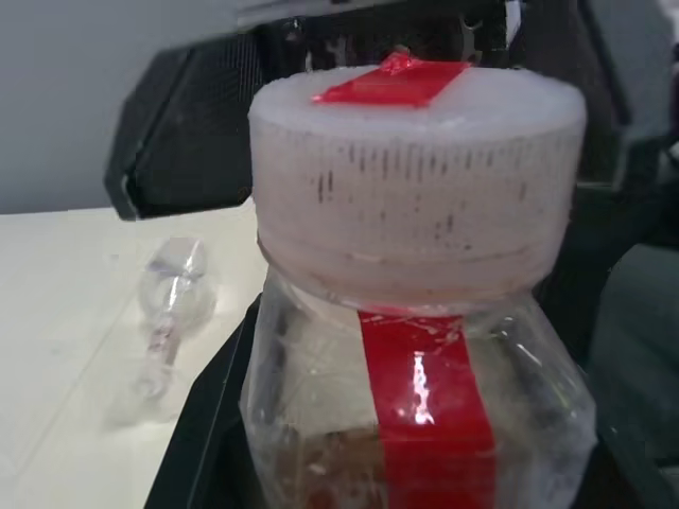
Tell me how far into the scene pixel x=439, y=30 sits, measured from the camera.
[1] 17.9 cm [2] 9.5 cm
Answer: 2
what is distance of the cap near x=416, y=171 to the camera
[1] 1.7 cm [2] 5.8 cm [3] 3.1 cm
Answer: 2
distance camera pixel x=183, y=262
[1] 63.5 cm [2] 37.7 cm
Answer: 2
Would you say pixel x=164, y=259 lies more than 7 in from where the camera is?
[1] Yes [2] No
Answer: 1
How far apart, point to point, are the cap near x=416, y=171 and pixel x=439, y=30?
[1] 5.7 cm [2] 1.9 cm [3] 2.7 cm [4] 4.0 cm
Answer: 1
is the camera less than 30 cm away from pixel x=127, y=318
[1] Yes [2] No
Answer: 2
